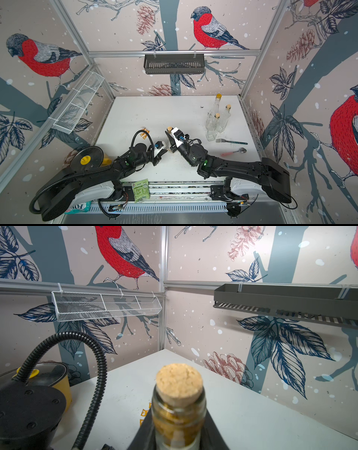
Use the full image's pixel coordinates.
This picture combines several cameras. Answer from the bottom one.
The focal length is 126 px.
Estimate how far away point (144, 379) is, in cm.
58.1
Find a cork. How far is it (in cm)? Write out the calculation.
Position in the image: (179, 381)
Endpoints: (155, 385), (203, 385)
Size in the image = 203 - 155 = 48 px
Physical size: about 2.2 cm
Distance = focal length * physical size / size in the image = 126 * 2.2 / 48 = 5.8 cm
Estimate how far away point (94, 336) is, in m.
0.594
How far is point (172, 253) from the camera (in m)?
0.742
